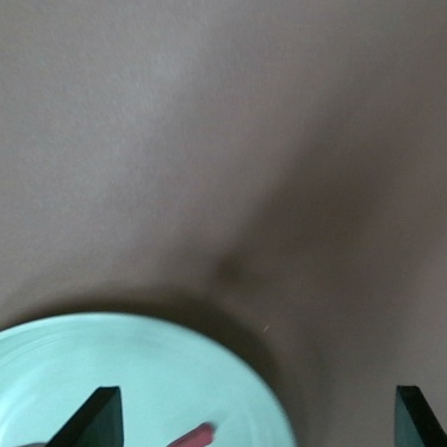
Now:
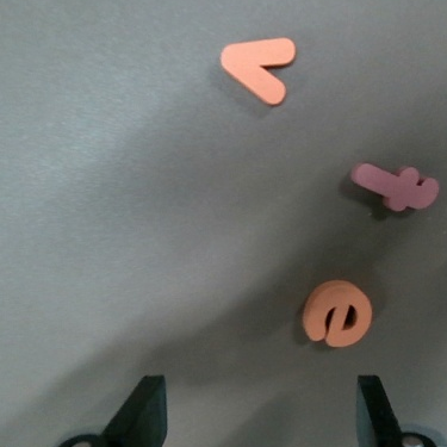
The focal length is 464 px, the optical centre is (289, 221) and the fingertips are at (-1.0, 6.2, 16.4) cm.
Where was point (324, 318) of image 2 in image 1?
out of view
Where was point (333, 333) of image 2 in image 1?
out of view
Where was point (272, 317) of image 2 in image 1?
[441, 51]
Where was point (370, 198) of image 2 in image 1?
out of view
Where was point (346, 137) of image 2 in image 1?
out of view
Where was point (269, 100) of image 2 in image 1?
out of view
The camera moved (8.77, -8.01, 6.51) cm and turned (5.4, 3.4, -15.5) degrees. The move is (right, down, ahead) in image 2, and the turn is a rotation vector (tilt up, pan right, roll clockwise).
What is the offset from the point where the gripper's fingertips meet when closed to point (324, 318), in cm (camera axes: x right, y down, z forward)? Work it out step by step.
In image 1: out of view, so can't triangulate
Depth ~ 17.7 cm
Right of the camera = (x - centre x) * depth / focal length = (324 - 289) * 17.7 / 464 = 1.3 cm
Down from the camera = (y - centre y) * depth / focal length = (318 - 221) * 17.7 / 464 = 3.7 cm
From the fingertips = (right, down, depth) - fingertips = (1.3, 3.7, 17.7) - (-1.0, 6.2, 16.4) = (2.3, -2.5, 1.3) cm
Between the fingers? no
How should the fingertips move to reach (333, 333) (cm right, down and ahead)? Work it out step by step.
In image 1: out of view, so can't triangulate
Depth ~ 17.9 cm
Right of the camera = (x - centre x) * depth / focal length = (333 - 289) * 17.9 / 464 = 1.7 cm
Down from the camera = (y - centre y) * depth / focal length = (333 - 221) * 17.9 / 464 = 4.3 cm
From the fingertips = (right, down, depth) - fingertips = (1.7, 4.3, 17.9) - (-1.0, 6.2, 16.4) = (2.7, -1.9, 1.5) cm
Between the fingers? no
